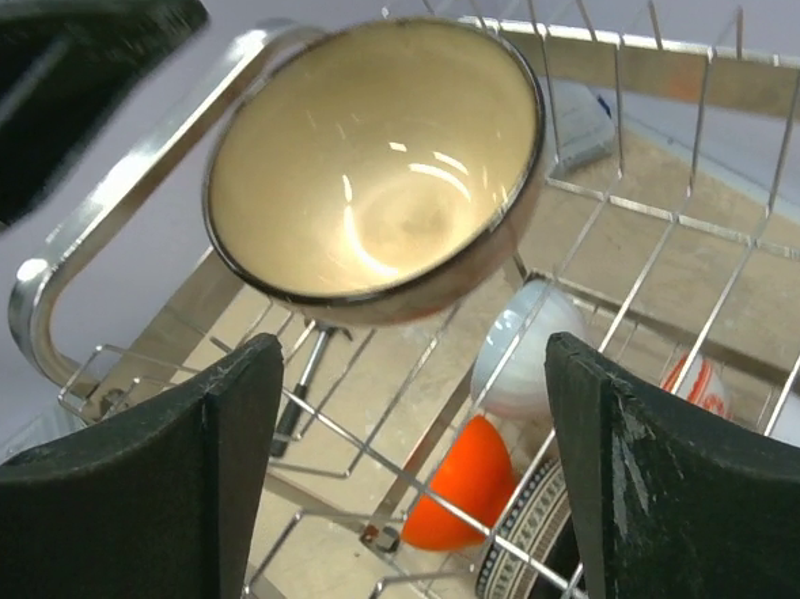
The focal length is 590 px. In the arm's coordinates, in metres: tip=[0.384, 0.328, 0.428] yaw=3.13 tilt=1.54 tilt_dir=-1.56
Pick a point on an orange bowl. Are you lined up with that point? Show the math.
Orange bowl: pixel (474, 480)
Spot straight below the gripper: (595, 594)
Gap right in the picture ≈ -0.063 m
Gap up in the picture ≈ 0.060 m
Picture right, in the arm's axes = (cos(yaw), sin(yaw)) = (cos(3.13), sin(3.13)) = (-1.000, 0.012)
Picture up, in the arm's axes = (-sin(yaw), cos(yaw)) = (-0.012, -1.000)
Move = gap right · picture right + gap up · picture up = -0.063 · (-1.000, 0.012) + 0.060 · (-0.012, -1.000) = (0.062, -0.061) m
Goal = tip + move = (0.384, 0.328) + (0.062, -0.061) = (0.446, 0.267) m
Length of the move = √(0.062² + (-0.061)²) = 0.087 m
Lined up (within 0.02 m)? 0.087 ≥ 0.02, so no
